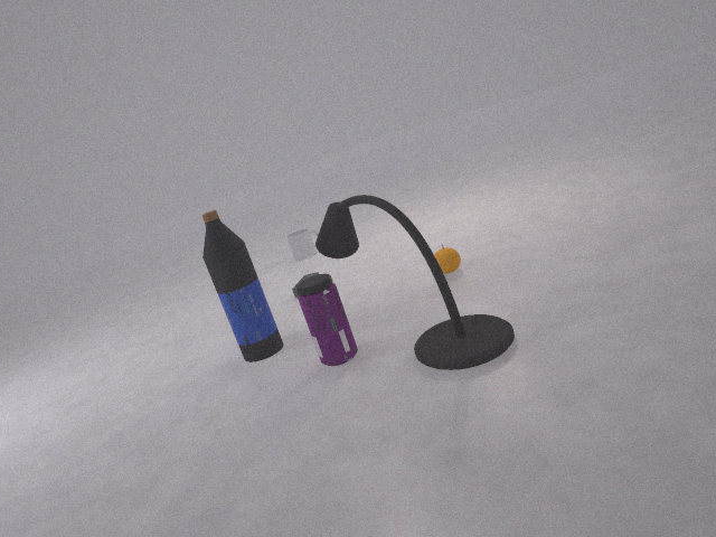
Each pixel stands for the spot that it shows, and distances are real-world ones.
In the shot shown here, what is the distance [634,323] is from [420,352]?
0.989 feet

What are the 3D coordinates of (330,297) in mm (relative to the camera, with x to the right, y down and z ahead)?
(-47, 48, 880)

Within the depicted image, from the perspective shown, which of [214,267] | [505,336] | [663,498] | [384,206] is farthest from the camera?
[214,267]

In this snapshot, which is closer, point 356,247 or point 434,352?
point 434,352

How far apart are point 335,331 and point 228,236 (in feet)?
0.95

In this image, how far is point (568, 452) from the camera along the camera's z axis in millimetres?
561

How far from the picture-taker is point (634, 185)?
138.3cm

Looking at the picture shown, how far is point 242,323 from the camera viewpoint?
1014mm

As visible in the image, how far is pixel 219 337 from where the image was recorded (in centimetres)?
125.2

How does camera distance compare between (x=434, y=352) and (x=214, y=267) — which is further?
(x=214, y=267)

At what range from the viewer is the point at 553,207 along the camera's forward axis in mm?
1419

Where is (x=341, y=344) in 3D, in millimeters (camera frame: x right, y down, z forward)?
(-29, 131, 898)

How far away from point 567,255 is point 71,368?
1.29 metres

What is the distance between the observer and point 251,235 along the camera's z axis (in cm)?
261.1

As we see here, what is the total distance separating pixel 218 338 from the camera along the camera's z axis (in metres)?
1.25

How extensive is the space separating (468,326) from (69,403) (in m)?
0.91

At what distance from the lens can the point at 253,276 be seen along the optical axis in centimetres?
101.7
